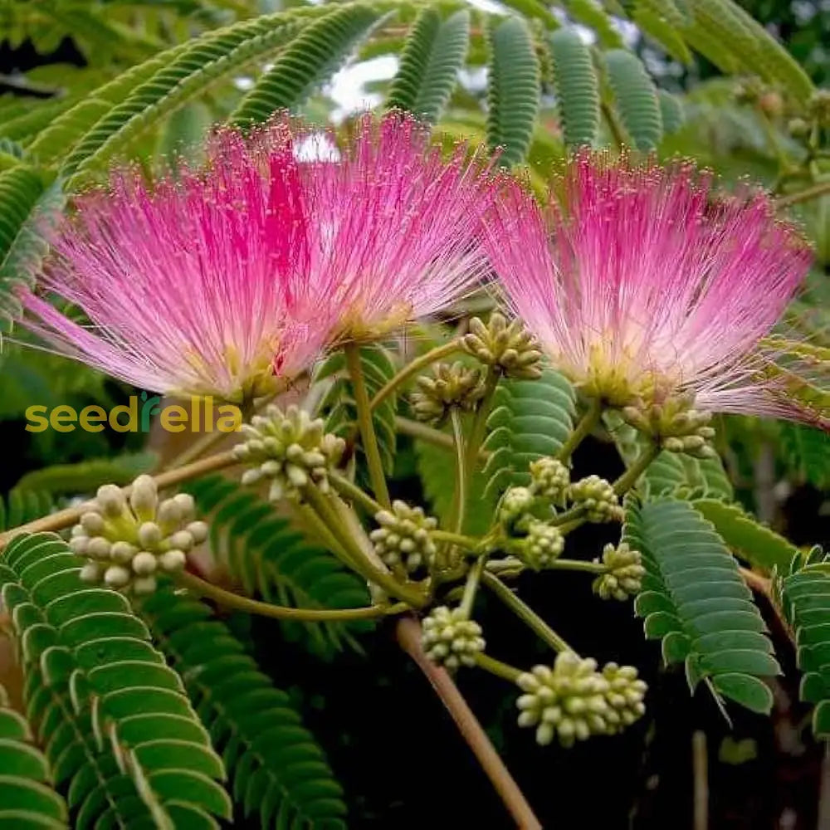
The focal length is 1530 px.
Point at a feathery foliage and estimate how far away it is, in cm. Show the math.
Position in the image: (699, 602)
Edges: (631, 498), (757, 710)
Size in pixels = √((757 - 631)² + (710 - 498)²) = 247 px
Actual size ≈ 3.2 cm
Distance = focal length × actual size / size in pixels = 1530 × 3.2 / 247 = 19.8 cm
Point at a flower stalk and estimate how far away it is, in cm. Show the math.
Position in the image: (366, 423)
Edges: (349, 344), (384, 506)
Size in pixels = √((384 - 349)² + (506 - 344)²) = 166 px
Actual size ≈ 2.3 cm
Distance = focal length × actual size / size in pixels = 1530 × 2.3 / 166 = 21.2 cm
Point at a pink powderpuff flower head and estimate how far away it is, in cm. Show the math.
Position in the image: (650, 283)
Edges: (488, 216), (809, 415)
Size in pixels = √((809 - 488)² + (415 - 216)²) = 378 px
Actual size ≈ 5.3 cm
Distance = focal length × actual size / size in pixels = 1530 × 5.3 / 378 = 21.5 cm
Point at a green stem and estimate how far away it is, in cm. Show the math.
Position in the image: (280, 609)
Edges: (176, 579), (408, 609)
Size in pixels = √((408 - 176)² + (609 - 579)²) = 234 px
Actual size ≈ 3.0 cm
Distance = focal length × actual size / size in pixels = 1530 × 3.0 / 234 = 19.6 cm
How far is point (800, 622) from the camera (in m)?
0.196
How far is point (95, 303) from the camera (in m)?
0.215
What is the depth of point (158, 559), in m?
0.183
